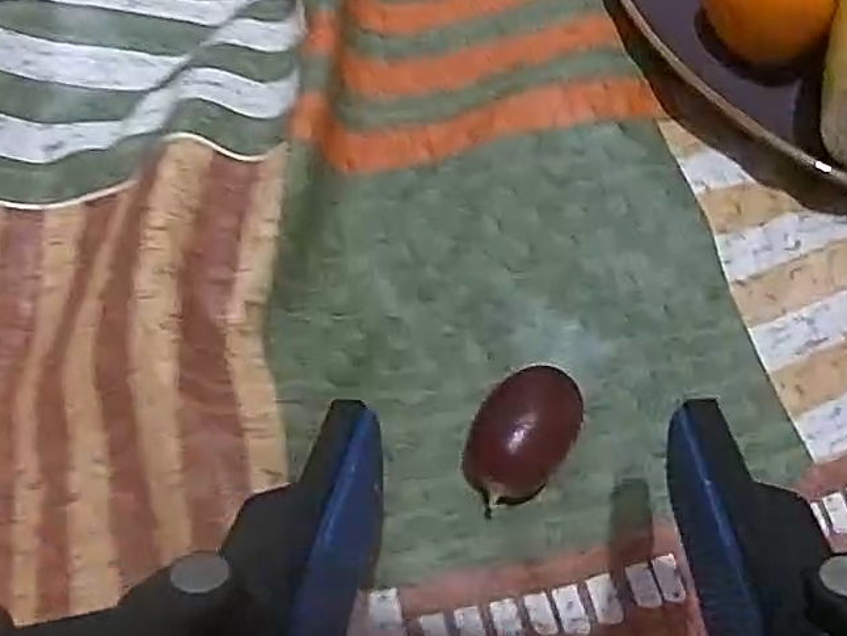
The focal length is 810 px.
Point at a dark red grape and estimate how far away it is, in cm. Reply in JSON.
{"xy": [523, 416], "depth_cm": 14.7}
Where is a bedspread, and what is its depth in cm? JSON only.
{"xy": [108, 0], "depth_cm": 20.4}
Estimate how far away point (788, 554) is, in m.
0.081
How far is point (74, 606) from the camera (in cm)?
12.3
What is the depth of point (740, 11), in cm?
20.6
